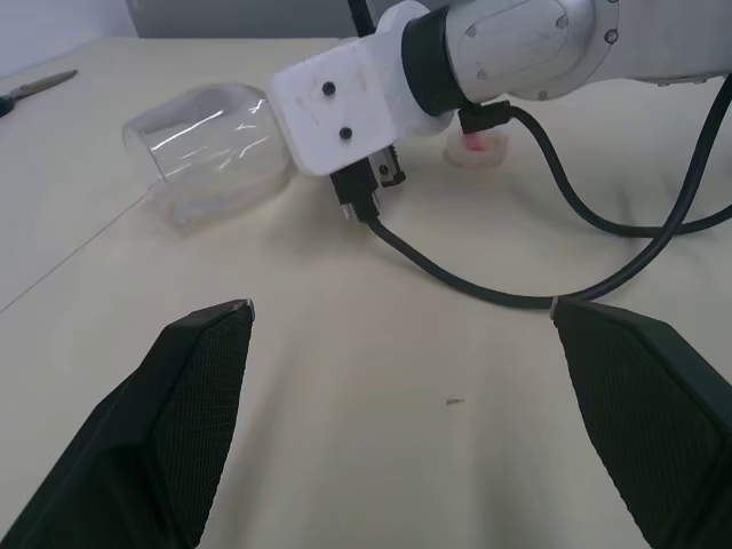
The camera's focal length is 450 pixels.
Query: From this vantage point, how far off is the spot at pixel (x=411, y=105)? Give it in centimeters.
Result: 19.9
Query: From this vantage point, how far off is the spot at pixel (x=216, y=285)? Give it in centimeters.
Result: 22.9
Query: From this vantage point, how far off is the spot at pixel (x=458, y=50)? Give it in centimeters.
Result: 18.3
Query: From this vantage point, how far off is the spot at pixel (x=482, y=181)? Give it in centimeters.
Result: 27.3
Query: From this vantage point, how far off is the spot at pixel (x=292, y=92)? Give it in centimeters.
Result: 18.1
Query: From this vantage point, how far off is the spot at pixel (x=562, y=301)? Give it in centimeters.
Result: 10.0
